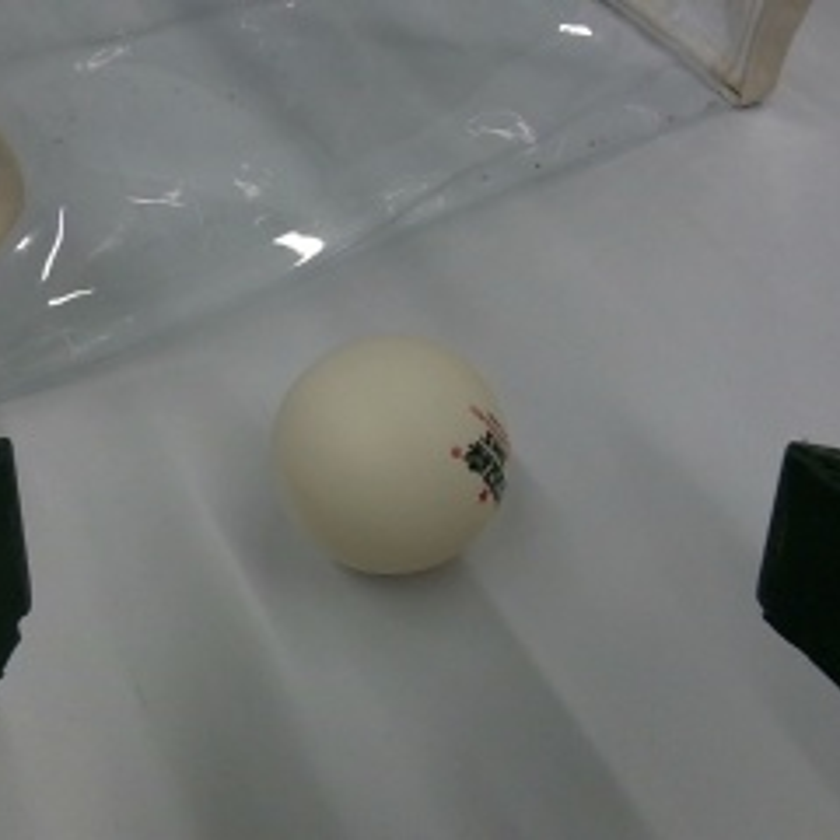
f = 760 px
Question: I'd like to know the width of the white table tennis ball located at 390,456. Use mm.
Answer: About 35 millimeters across.

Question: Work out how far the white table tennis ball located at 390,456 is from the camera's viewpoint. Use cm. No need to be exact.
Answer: 11 centimeters from the camera.

